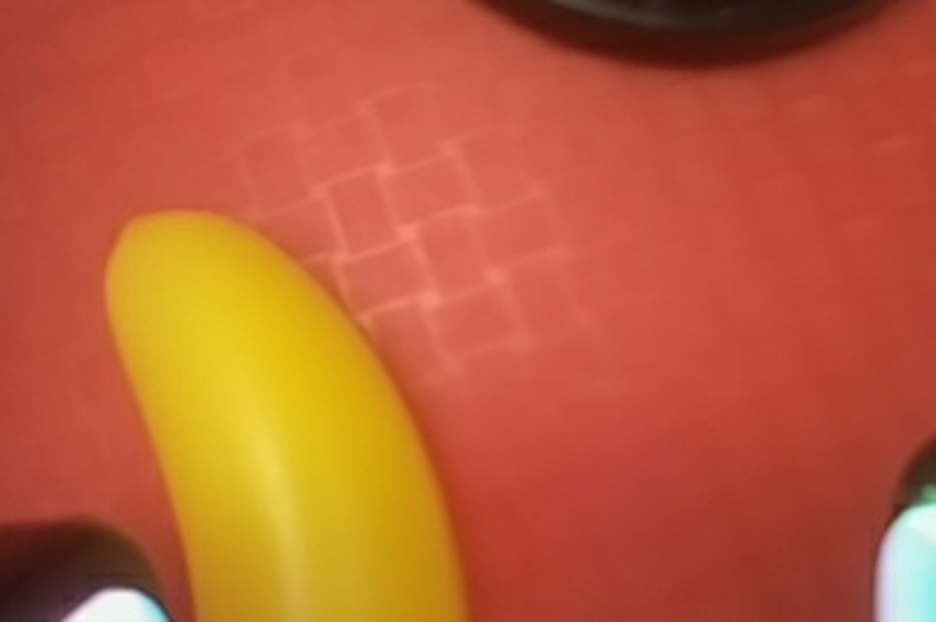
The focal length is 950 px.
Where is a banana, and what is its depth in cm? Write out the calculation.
Position in the image: (326, 588)
Edges: (192, 575), (452, 546)
Apparent size = √((452 − 192)² + (575 − 546)²) = 262 px
Real size ≈ 2.5 cm
Depth = focal length × real size ÷ apparent size = 950 × 2.5 ÷ 262 = 9.1 cm
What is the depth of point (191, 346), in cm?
9.5
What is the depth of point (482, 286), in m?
0.114
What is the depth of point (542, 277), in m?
0.115
